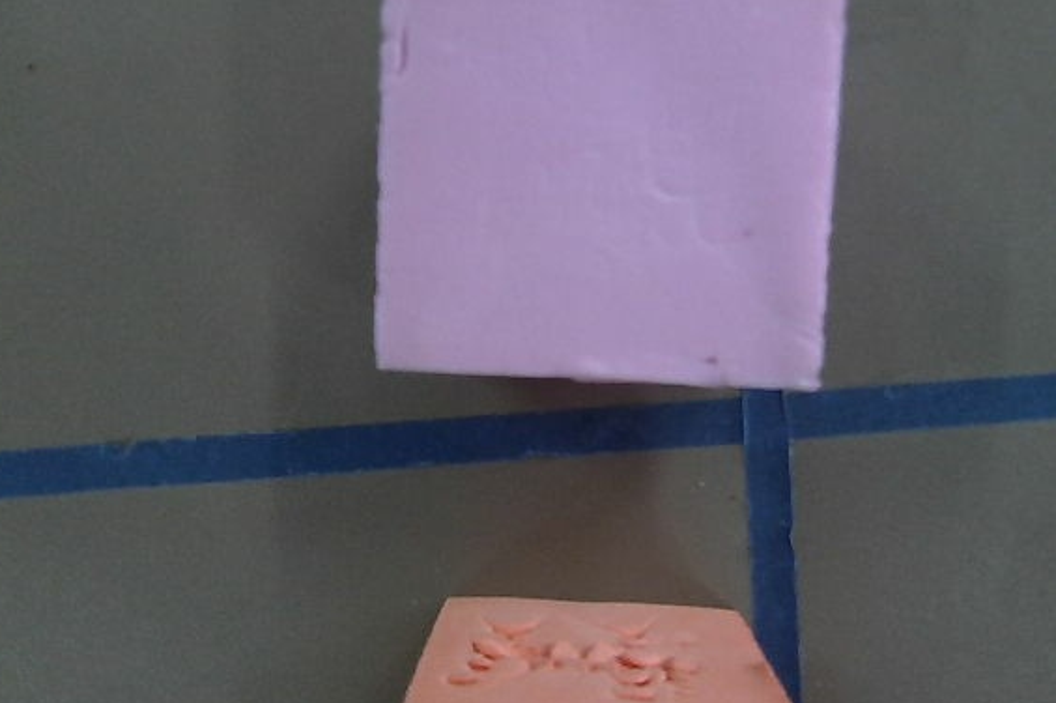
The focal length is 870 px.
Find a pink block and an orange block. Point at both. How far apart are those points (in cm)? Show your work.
Pink block: at (613, 103), depth ≈ 11.6 cm
Orange block: at (552, 702), depth ≈ 13.4 cm
Gap in the image plane ≈ 8.8 cm
Depth gap = 13.4 - 11.6 = 1.8 cm
Distance = sqrt(gap in the image plane^2 + depth gap^2) = sqrt(8.8^2 + 1.8^2) = 9.0 cm
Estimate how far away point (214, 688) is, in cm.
18.1
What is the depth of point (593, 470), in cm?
17.9
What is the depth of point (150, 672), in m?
0.181
